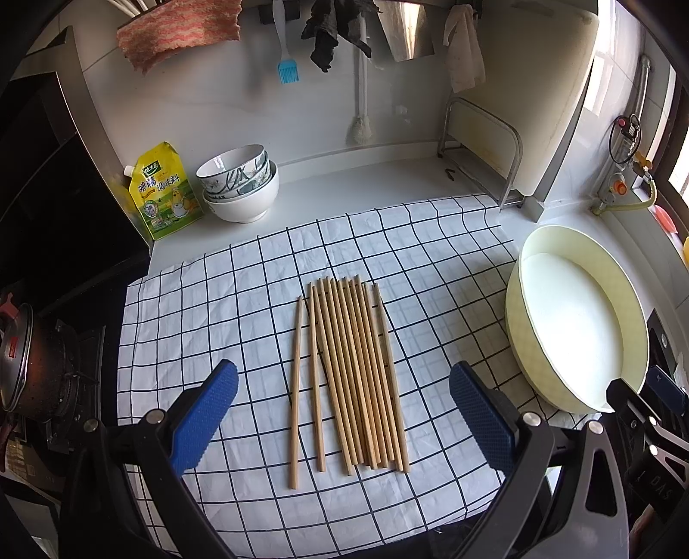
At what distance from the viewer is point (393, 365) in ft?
0.946

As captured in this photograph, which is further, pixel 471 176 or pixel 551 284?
pixel 471 176

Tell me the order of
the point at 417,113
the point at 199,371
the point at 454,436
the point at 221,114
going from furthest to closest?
the point at 417,113 > the point at 221,114 > the point at 199,371 > the point at 454,436

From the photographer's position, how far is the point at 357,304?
0.333 metres

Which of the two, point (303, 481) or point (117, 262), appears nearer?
point (303, 481)

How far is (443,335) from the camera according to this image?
308 mm

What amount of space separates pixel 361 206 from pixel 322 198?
0.075m

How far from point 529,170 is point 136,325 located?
0.686 m

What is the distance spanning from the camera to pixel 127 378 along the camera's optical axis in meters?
0.271

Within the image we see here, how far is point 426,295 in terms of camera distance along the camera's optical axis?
13.38 inches

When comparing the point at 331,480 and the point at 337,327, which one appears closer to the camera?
the point at 331,480

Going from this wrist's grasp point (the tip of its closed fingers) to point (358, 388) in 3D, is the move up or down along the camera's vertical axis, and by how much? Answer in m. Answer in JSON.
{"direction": "down", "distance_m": 0.075}

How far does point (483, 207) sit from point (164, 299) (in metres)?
0.551

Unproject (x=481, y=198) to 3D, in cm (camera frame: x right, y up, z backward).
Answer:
(24.7, 16.3, -41.0)

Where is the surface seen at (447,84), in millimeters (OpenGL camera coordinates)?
(218, 427, -399)

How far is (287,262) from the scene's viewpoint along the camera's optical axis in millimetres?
376

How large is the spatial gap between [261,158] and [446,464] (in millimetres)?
467

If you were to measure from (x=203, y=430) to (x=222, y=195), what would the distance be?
0.361m

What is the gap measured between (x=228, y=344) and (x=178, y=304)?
0.120m

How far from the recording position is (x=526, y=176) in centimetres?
33.4

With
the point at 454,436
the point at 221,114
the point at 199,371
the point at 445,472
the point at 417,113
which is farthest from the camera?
the point at 417,113

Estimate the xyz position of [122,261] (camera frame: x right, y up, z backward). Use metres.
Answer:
(-0.459, 0.056, -0.402)

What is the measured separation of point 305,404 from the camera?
27.0 centimetres

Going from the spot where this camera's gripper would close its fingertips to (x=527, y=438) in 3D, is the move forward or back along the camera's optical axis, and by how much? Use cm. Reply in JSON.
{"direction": "back", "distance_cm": 7.5}

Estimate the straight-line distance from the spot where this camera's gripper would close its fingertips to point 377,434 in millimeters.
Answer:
169

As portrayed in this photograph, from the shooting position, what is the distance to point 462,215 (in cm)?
39.9

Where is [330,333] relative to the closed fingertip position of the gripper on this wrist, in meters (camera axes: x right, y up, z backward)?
(-0.015, -0.019, -0.182)
